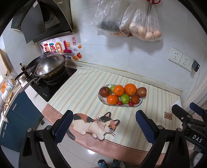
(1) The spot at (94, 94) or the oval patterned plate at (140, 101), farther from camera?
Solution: Between the oval patterned plate at (140, 101) and the spot at (94, 94), the one that lies farther from the camera is the spot at (94, 94).
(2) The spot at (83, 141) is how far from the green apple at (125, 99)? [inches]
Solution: The distance from the green apple at (125, 99) to the spot at (83, 141) is 12.3 in.
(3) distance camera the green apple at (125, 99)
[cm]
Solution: Measured from the camera, the green apple at (125, 99) is 41.7 cm away.
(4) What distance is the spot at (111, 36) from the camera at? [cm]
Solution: From the lens, the spot at (111, 36) is about 42.8 cm away.
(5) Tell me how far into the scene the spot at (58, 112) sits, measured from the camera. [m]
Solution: The depth of the spot at (58, 112) is 0.423 m.
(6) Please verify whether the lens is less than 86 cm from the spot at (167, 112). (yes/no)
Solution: Yes.
